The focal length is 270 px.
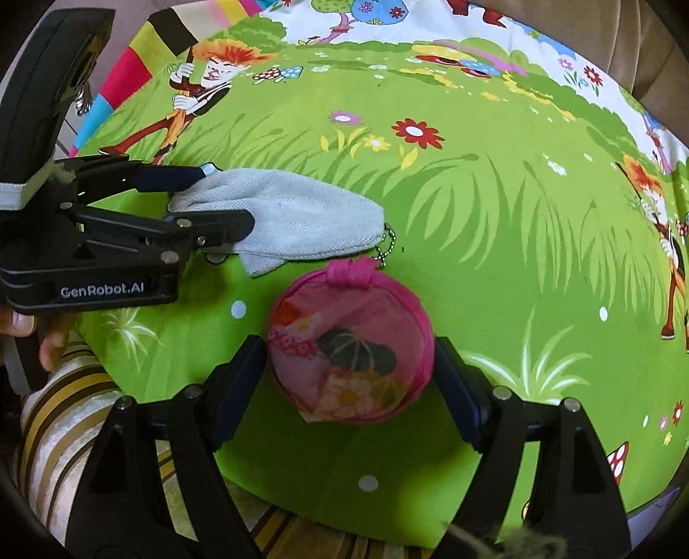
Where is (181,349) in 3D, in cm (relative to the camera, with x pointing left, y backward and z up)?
(9.6, -12.5, -4.7)

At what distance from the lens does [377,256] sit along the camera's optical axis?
138 mm

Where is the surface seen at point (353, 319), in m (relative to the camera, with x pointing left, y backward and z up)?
(-0.002, -0.108, -0.021)

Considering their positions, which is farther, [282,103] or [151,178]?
[282,103]

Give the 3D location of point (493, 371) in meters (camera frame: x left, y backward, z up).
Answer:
(-0.073, -0.111, -0.052)

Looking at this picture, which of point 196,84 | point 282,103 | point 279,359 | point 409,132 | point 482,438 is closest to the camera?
point 482,438

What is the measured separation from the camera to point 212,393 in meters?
0.073

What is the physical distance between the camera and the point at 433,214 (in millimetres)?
147

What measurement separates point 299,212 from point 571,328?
6.83 inches

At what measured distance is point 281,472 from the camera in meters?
0.099

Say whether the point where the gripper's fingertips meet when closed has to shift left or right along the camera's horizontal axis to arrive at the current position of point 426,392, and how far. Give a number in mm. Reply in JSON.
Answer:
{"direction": "right", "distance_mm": 35}

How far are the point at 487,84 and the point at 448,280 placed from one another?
0.252 meters

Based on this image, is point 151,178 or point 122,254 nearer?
point 122,254

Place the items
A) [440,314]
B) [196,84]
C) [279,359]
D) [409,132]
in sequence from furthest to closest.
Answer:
[196,84]
[409,132]
[440,314]
[279,359]

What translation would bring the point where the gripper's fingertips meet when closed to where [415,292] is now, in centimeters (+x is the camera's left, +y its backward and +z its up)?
(-3.2, -0.1, 2.4)

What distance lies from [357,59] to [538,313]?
0.310 m

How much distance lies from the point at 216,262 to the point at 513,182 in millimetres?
203

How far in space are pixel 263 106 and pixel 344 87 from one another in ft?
0.257

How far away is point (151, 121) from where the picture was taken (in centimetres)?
21.1

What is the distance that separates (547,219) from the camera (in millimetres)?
142

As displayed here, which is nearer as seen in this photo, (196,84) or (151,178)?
(151,178)

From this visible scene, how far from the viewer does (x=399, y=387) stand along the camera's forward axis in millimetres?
95

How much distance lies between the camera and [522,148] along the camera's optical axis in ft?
0.554

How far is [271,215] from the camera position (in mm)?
139

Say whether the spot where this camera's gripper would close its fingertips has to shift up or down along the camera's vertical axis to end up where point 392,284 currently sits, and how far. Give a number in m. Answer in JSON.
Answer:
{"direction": "up", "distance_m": 0.029}

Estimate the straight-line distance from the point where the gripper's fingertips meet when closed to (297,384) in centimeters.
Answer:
4.0

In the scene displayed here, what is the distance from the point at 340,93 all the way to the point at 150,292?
0.221m
